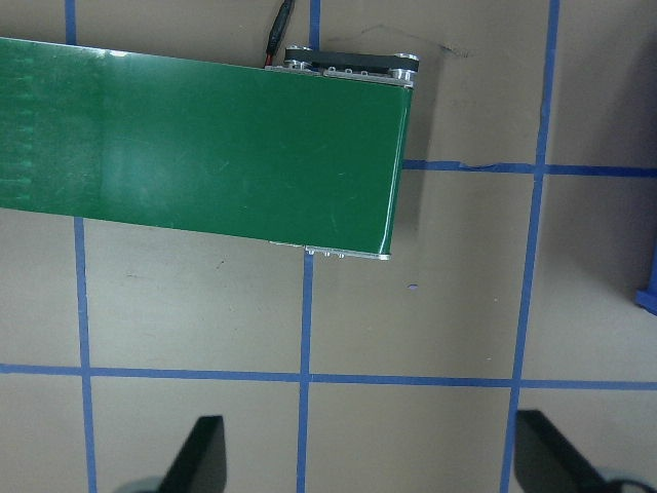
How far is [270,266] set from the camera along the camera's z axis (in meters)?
0.514

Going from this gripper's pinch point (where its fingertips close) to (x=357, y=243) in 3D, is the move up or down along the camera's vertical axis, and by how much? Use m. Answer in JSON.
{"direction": "up", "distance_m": 0.060}

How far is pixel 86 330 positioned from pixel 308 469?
298 millimetres

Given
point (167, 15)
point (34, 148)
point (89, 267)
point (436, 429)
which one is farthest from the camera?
point (436, 429)

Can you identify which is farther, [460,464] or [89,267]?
[460,464]

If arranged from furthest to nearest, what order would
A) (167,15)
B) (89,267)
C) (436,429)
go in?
(436,429) > (89,267) > (167,15)

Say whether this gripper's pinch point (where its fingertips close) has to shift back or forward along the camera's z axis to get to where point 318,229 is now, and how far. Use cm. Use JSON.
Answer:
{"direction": "forward", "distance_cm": 27.4}

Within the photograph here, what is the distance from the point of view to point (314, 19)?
473 millimetres

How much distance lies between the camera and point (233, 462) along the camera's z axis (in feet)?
1.812

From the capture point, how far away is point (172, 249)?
1.673 ft

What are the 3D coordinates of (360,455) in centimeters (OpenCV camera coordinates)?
(3.0, 24.7, 55.2)

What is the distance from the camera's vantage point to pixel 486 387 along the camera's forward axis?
540 millimetres

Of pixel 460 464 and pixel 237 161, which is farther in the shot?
pixel 460 464

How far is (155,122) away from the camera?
420mm

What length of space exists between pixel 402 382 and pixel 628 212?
0.308m

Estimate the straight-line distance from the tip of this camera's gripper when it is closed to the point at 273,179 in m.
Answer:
0.299

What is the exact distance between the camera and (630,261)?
20.37 inches

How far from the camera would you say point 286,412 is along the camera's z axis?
543 mm

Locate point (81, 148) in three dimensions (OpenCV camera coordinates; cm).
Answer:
(-22.6, -8.5, 42.3)

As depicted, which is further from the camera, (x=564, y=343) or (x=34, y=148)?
(x=564, y=343)

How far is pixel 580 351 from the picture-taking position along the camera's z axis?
534 mm

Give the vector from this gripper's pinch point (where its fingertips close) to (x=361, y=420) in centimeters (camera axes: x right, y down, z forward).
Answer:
(2.0, 14.4, 38.6)

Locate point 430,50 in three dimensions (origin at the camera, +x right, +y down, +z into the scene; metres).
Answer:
(0.097, -0.195, 0.479)

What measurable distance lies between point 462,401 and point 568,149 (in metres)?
0.300

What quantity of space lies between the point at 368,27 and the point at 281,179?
0.605 feet

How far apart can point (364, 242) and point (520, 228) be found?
7.43 inches

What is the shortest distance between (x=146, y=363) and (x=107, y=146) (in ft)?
0.808
